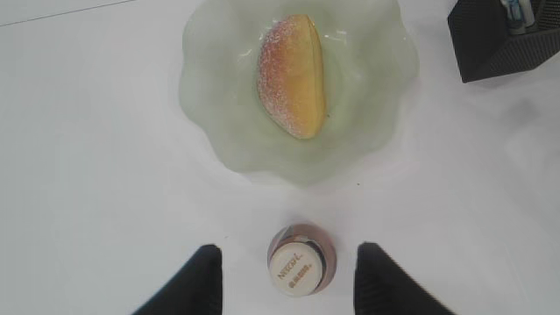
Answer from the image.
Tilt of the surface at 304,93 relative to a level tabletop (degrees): 25
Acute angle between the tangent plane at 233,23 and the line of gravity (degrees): 35
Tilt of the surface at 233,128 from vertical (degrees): 39
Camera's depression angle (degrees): 79
